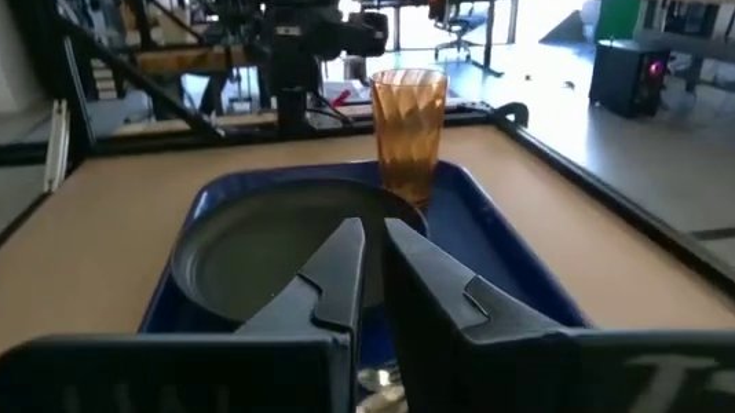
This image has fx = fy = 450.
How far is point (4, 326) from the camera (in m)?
0.422
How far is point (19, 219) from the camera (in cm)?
61.9
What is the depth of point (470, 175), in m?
0.577
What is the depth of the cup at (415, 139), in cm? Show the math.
Actual span ≈ 7.7 cm
Edges: (376, 139), (439, 139)
Span in the image = 439 - 376 = 63 px
Distance from the camera = focal length · actual span / span in the image = 450 · 7.7 / 63 = 55.0 cm
